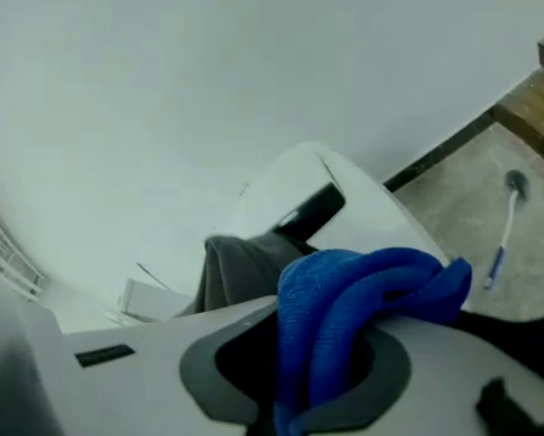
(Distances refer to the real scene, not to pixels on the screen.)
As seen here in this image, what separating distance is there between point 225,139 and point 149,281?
1406 mm

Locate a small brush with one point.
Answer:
(516,185)

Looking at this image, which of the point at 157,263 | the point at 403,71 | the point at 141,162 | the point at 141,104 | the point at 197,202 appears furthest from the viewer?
the point at 157,263

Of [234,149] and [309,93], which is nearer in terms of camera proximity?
[309,93]

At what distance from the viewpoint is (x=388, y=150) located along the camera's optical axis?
512mm

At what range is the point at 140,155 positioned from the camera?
54.5 cm

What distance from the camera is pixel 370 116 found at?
43.4 cm

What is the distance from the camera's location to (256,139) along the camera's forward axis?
0.510 m

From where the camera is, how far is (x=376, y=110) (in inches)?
16.44

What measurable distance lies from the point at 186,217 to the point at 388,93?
0.870 meters

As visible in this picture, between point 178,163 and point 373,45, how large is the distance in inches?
25.97

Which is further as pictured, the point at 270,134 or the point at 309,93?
the point at 270,134

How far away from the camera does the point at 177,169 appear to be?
593mm

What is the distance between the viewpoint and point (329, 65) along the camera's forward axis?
0.341m

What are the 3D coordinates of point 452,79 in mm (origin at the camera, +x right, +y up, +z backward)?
(517, 409, -293)

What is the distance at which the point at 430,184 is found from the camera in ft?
1.792

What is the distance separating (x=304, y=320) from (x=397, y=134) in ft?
2.057

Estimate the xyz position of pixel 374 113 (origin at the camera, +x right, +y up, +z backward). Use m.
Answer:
(0.288, 0.301, -0.426)

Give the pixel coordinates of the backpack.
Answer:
[240, 264]

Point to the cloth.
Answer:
(359, 294)
